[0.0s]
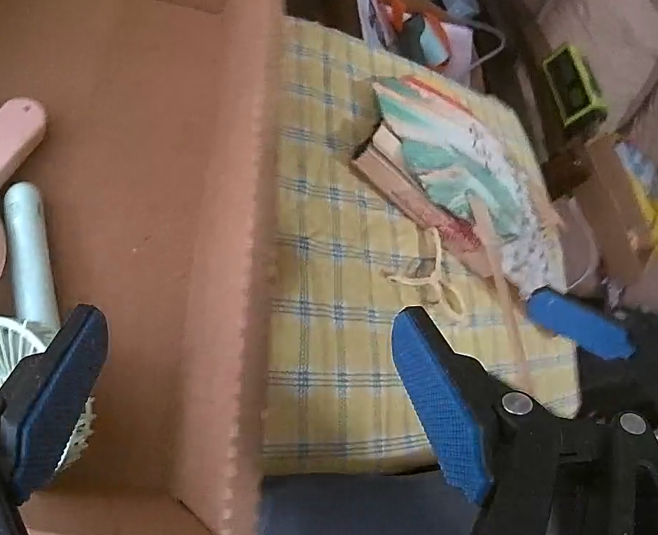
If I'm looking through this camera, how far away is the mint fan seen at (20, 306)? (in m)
0.191 m

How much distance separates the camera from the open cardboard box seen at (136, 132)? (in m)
0.274 m

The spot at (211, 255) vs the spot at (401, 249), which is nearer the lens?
The spot at (211, 255)

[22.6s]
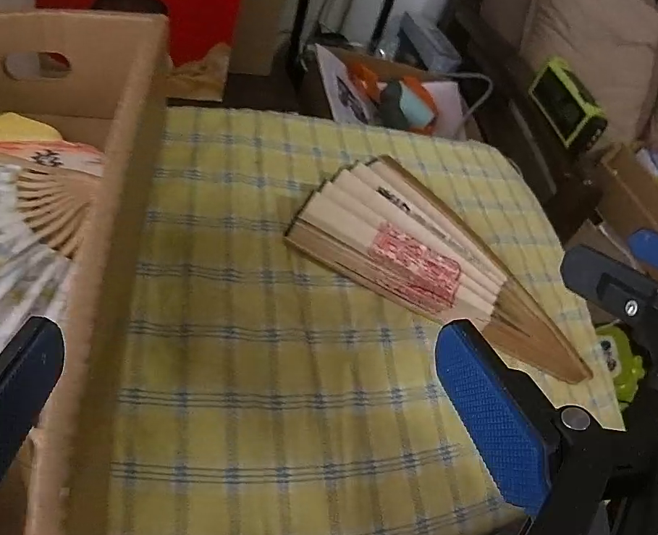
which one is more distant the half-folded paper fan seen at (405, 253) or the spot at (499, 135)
The spot at (499, 135)

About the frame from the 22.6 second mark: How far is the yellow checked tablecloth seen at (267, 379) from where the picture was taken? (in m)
0.278 m

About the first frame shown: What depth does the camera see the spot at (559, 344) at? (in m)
0.457 m

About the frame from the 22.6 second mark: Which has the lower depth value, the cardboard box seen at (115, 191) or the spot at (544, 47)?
The cardboard box seen at (115, 191)

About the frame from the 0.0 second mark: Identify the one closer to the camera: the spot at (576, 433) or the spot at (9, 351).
The spot at (576, 433)

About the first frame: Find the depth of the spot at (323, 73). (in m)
0.383 m

